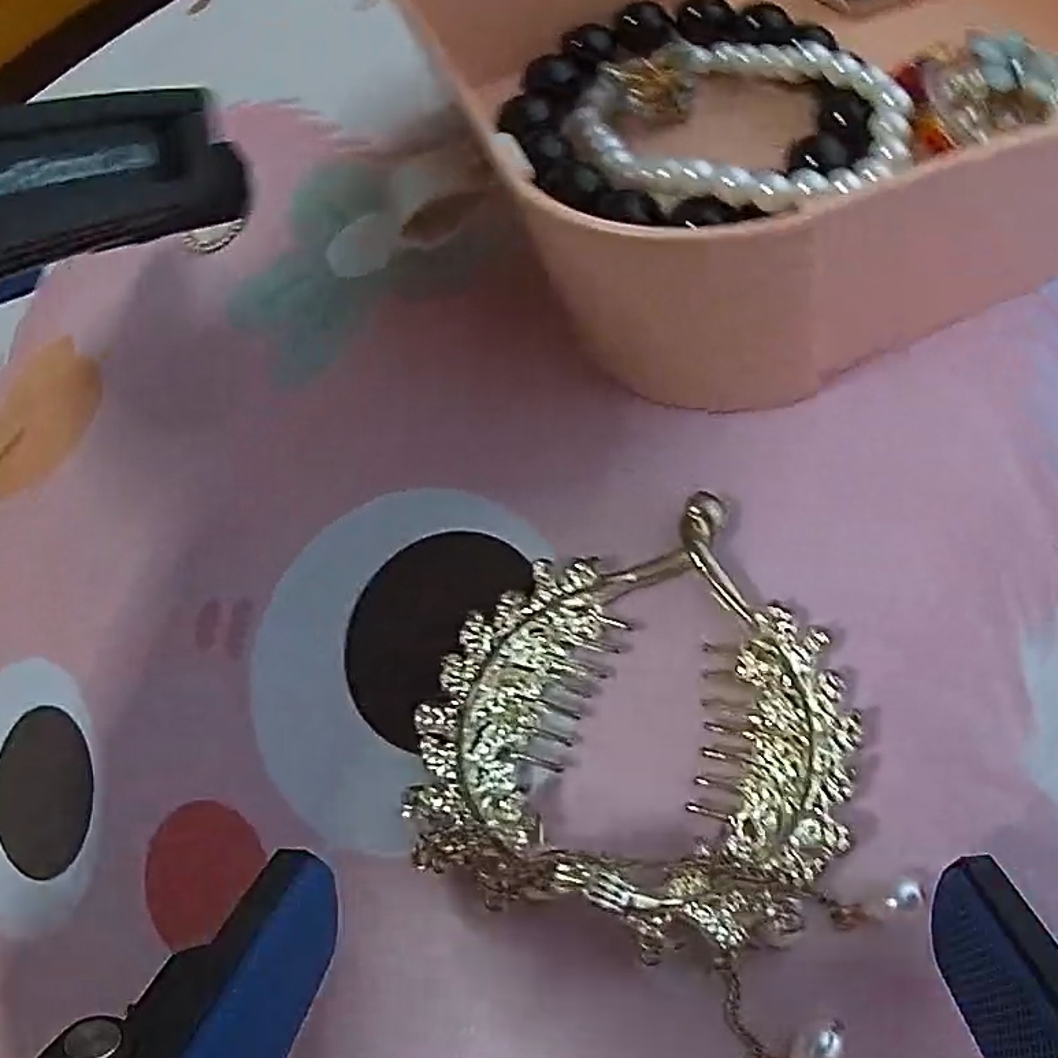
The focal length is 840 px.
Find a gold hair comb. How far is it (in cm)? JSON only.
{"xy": [526, 667], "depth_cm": 14.4}
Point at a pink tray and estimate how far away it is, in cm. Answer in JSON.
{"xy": [746, 315], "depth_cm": 12.6}
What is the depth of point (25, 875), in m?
0.16
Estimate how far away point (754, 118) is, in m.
0.17
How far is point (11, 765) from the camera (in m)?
0.17
